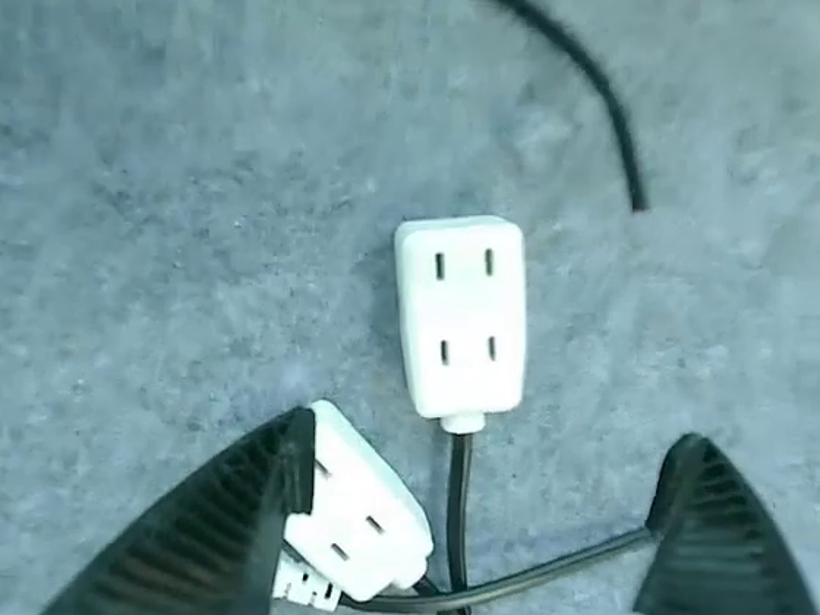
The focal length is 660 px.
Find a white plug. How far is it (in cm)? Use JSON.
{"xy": [460, 265], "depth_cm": 15.8}
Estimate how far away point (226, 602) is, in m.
0.082
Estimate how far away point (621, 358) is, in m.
0.189
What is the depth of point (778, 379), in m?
0.195
